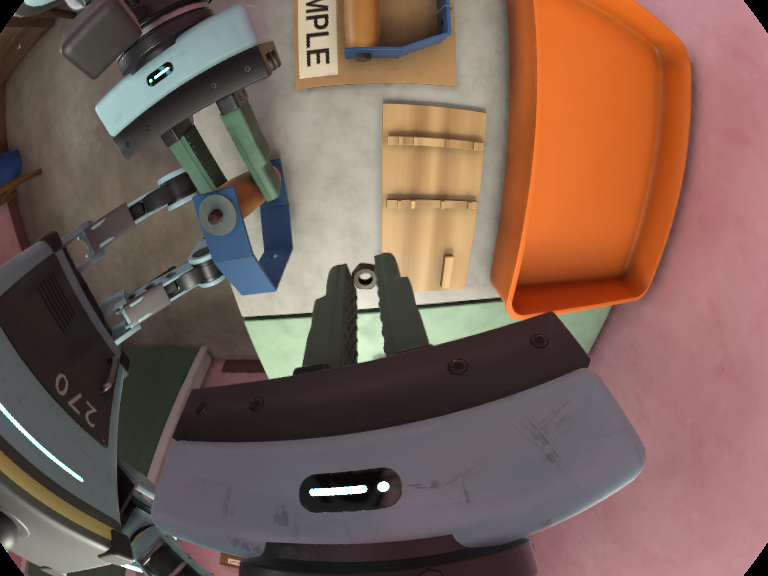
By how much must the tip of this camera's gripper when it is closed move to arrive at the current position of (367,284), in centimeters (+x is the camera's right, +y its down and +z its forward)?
(0.1, 0.6, -0.2)

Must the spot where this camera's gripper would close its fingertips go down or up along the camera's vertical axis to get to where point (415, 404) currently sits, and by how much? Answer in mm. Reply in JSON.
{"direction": "down", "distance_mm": 31}

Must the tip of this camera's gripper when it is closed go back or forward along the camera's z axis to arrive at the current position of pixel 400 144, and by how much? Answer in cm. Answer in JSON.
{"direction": "forward", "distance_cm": 6.8}

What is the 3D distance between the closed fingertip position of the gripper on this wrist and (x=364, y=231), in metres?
0.136

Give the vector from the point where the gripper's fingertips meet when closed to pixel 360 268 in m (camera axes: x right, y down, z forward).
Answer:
(-0.002, -0.003, -0.007)

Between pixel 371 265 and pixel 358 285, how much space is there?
0.013 m

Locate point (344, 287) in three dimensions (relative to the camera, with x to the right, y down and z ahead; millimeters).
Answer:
(-18, 0, 126)

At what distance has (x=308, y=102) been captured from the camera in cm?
20.4

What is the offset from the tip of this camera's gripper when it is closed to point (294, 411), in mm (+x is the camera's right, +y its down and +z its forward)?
(-10, 36, -94)

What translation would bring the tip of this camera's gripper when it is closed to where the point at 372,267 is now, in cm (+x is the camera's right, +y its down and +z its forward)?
(0.4, -0.3, -0.5)

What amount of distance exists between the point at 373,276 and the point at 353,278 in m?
0.011

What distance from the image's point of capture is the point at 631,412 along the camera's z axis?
32.2 cm

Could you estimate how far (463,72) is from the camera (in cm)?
19.8

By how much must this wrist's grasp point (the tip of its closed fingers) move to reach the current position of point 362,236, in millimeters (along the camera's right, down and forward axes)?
(-12, -45, 129)

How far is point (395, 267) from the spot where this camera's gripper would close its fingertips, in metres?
0.027

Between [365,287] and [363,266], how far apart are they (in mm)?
12

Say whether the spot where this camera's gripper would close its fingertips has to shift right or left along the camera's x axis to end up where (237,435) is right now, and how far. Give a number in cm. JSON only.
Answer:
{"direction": "left", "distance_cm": 2.5}

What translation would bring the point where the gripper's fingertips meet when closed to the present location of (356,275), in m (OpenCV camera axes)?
(-0.004, 0.001, -0.006)

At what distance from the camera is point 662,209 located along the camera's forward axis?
0.244m

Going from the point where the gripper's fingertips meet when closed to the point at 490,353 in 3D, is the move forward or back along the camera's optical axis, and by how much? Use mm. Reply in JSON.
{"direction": "back", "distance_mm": 93}
